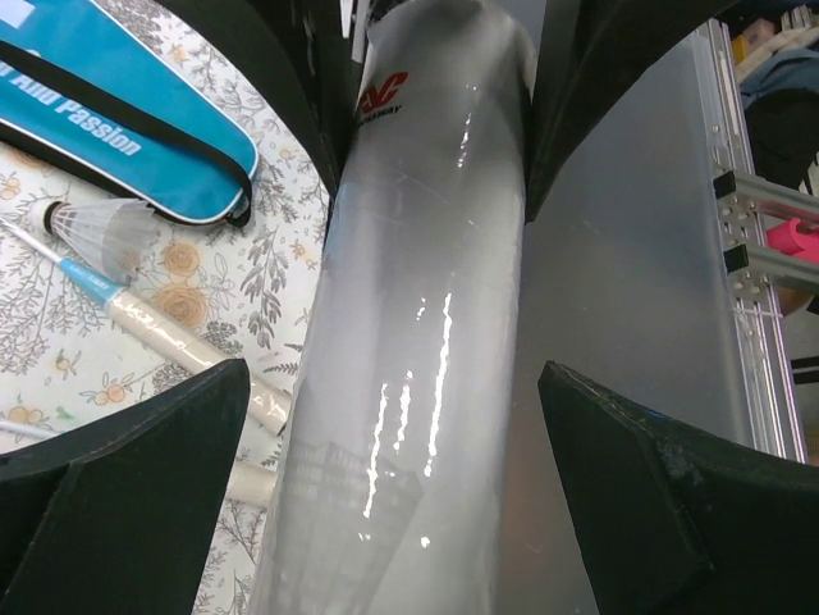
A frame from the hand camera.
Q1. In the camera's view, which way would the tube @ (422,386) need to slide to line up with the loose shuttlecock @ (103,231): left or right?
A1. left

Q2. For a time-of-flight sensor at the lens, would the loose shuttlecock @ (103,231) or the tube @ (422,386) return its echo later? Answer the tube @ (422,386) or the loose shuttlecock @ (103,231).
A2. the loose shuttlecock

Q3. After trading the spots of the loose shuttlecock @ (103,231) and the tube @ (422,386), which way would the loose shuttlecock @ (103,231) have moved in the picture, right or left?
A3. right

